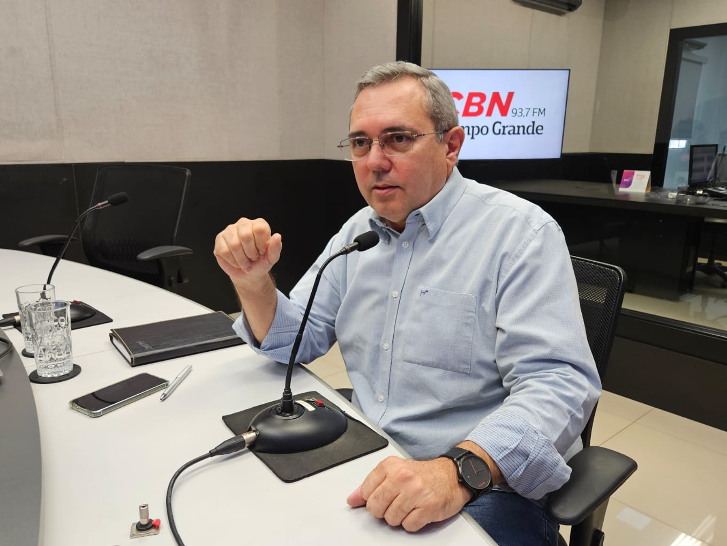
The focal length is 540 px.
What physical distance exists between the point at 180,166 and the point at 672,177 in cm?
303

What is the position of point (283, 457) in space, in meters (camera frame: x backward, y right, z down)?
(-0.86, -0.13, 0.29)

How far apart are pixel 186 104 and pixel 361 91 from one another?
250cm

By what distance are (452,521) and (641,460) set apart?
1767 millimetres

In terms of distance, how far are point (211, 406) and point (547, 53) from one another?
13.1ft

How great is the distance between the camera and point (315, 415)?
36.4 inches

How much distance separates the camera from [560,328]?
0.99 metres

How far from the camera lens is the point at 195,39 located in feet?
11.0

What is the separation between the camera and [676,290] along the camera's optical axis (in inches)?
123

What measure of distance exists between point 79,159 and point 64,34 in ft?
2.16

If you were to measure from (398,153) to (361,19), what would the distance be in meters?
2.82

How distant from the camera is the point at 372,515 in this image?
0.74 m

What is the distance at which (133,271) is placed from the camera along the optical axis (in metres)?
2.52

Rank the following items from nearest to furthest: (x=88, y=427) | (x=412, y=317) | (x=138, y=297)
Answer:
(x=88, y=427), (x=412, y=317), (x=138, y=297)

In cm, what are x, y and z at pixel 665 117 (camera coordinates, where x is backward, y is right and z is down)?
(-333, 188, -97)

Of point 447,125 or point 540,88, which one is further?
point 540,88

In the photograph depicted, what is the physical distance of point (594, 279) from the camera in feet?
3.86

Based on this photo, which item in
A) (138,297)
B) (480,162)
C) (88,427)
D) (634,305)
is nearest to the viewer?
(88,427)

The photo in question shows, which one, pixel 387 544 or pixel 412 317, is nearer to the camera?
pixel 387 544

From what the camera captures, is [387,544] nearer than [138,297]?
Yes

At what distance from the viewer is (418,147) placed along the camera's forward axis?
118 centimetres

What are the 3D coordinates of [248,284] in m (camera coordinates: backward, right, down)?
(-1.15, -0.24, 0.02)

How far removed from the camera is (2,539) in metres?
0.62
